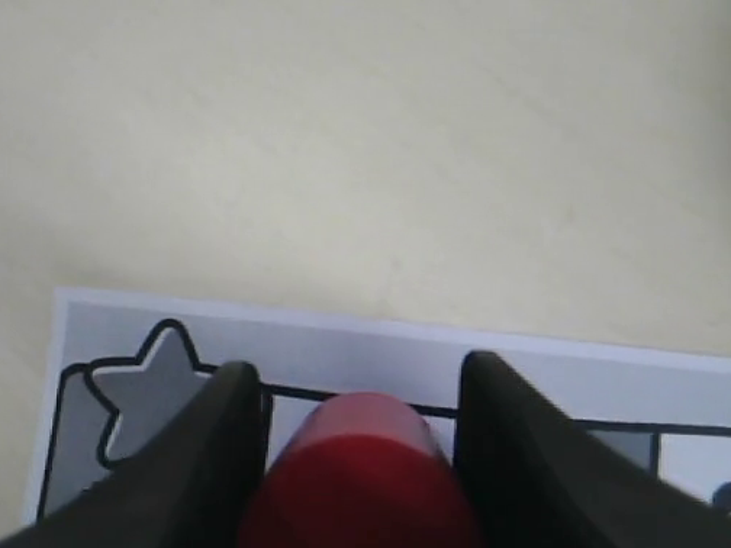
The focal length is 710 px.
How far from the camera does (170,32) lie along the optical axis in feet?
0.610

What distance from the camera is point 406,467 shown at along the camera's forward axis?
0.323 feet

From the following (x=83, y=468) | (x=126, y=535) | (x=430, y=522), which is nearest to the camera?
(x=126, y=535)

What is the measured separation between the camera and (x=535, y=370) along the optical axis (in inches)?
7.04

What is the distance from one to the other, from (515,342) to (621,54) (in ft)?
0.261

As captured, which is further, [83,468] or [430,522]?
[83,468]

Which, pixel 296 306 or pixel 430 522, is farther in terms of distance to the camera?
pixel 296 306

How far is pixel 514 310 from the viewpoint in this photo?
0.180 m

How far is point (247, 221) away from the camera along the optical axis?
0.596 ft

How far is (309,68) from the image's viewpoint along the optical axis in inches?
7.30

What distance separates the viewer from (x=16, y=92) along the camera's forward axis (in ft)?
0.603

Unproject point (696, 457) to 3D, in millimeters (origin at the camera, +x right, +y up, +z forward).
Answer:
(78, -43, 177)

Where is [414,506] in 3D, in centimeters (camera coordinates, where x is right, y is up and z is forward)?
(0.6, -3.1, 9.7)

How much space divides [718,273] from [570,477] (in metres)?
0.123

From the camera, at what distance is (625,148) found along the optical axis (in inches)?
7.26

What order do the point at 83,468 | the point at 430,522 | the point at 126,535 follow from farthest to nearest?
the point at 83,468 > the point at 430,522 > the point at 126,535

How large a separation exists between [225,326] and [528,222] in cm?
8.1

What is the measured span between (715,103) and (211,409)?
15.4 centimetres

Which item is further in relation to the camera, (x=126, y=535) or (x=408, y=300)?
(x=408, y=300)

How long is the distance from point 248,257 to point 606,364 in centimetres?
9.2

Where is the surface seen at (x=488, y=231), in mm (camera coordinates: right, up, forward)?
(31, 11, 182)

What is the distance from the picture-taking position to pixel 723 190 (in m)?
0.184

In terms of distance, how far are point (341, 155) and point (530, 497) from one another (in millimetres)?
117
